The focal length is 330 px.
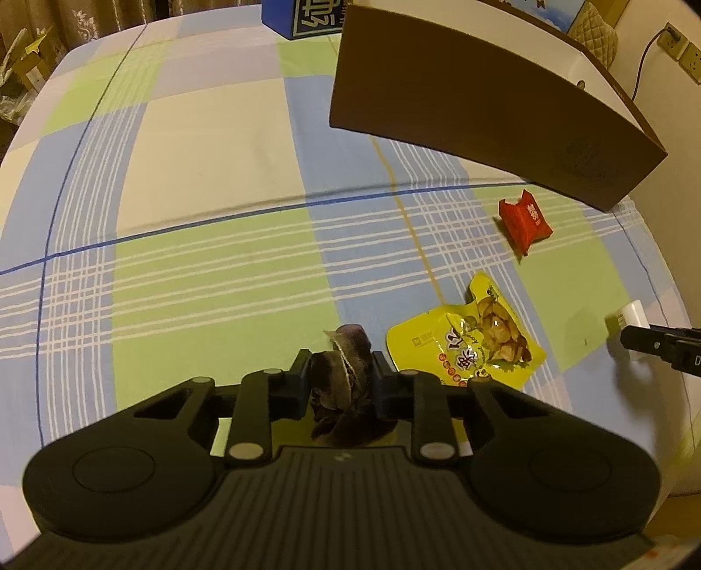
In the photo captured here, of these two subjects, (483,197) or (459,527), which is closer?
(459,527)

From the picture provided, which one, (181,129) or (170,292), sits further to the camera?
(181,129)

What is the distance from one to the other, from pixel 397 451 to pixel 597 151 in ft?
1.067

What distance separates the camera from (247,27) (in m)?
0.352

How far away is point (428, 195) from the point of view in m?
0.253

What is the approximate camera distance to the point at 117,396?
0.504 feet

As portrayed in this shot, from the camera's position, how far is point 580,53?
0.301 meters

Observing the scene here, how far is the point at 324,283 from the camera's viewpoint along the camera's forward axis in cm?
20.8

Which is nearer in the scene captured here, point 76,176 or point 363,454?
point 363,454

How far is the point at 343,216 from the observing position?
0.760 ft

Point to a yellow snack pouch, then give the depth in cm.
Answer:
(469, 342), 18.8 cm

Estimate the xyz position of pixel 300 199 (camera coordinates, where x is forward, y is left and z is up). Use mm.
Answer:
(233, 30, 57)

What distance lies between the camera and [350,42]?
0.191 meters

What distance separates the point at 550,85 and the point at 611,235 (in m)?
0.204

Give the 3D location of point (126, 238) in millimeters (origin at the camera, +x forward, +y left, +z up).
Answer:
(199, 157, 29)

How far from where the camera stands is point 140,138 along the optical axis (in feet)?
0.783

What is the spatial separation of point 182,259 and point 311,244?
8.8 cm

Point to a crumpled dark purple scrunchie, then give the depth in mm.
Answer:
[344,373], 138 mm

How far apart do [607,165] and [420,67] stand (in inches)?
8.48
